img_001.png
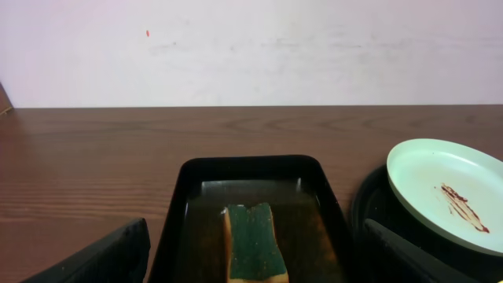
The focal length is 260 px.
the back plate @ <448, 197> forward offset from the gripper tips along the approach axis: 18.6 centimetres
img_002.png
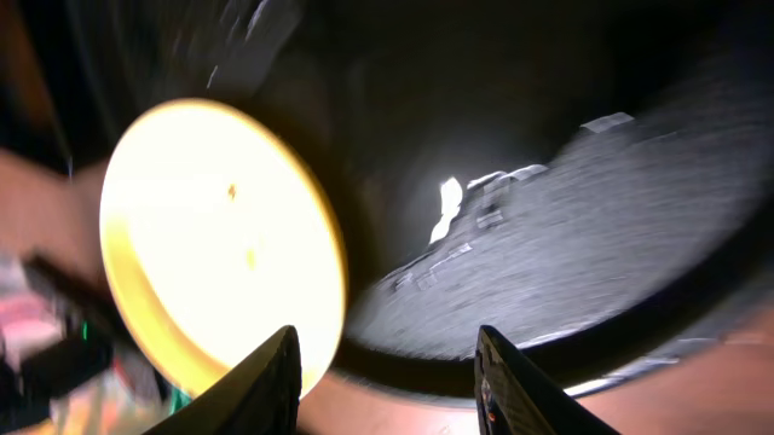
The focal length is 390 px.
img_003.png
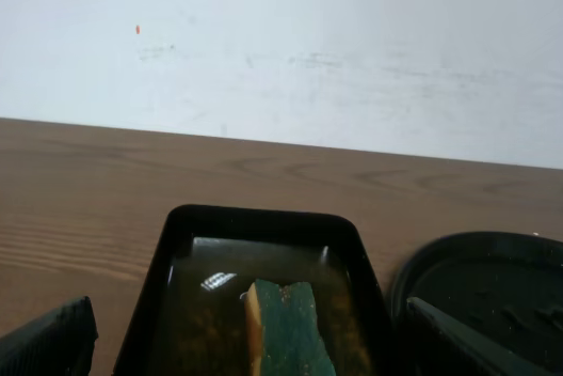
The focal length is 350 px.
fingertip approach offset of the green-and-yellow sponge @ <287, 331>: 10.8 centimetres
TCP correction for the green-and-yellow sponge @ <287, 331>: 2.9 centimetres to the right / 12.5 centimetres down
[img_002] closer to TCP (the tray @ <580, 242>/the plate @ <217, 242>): the tray
